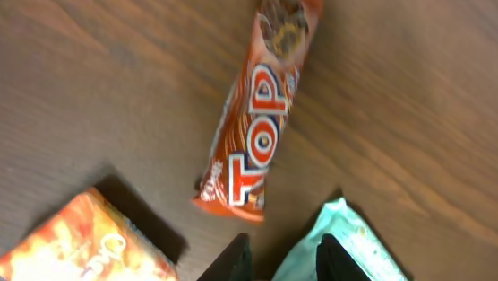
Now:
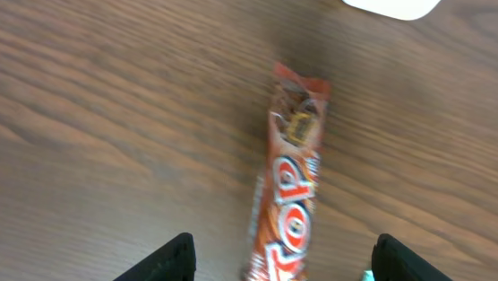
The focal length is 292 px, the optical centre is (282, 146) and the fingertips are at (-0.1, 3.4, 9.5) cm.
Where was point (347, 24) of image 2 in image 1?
out of view
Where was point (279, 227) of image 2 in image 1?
[247, 138]
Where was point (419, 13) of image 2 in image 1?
out of view
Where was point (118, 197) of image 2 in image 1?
[64, 73]
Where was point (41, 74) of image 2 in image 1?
out of view
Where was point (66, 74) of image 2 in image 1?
out of view
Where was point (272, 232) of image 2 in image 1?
[238, 142]
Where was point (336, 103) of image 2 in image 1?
[327, 27]
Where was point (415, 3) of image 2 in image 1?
out of view
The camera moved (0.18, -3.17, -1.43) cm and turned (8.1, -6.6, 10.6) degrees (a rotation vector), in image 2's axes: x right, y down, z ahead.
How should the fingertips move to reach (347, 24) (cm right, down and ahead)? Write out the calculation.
Match in image 1: out of view, so can't triangulate
Depth ≈ 26.6 cm
Right of the camera = (x - centre x) * depth / focal length = (347 - 282) * 26.6 / 292 = 5.9 cm
Down from the camera = (y - centre y) * depth / focal length = (24 - 146) * 26.6 / 292 = -11.1 cm
From the fingertips = (right, down, depth) - fingertips = (5.9, -11.1, 26.6) - (-0.1, 3.4, 9.5) = (6.0, -14.5, 17.1) cm
Between the fingers? no
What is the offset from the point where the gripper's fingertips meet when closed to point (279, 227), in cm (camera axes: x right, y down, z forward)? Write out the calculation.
Match in image 1: (247, 138)
Lens distortion: small
Corrected for the turn = (247, 138) rotated by (-8.1, 6.6, -10.6) degrees = (283, 183)
Shift in y = 183 - 227 = -44 px
Pixels from centre = 183 - 146 = 37 px
Depth = (focal length * move down - pixels from centre * move ahead) / shift = (292 * (-3.17) - 37 * (-1.43)) / (-44) = (-925.64 - (-52.91)) / (-44) = -872.73 / (-44) = 19.8 cm
Right of the camera = (x - centre x) * depth / focal length = (279 - 282) * 19.8 / 292 = -0.2 cm
Down from the camera = (y - centre y) * depth / focal length = (227 - 146) * 19.8 / 292 = 5.5 cm
From the fingertips = (right, down, depth) - fingertips = (-0.2, 5.5, 19.8) - (-0.1, 3.4, 9.5) = (-0.1, 2.1, 10.3) cm
Between the fingers? no
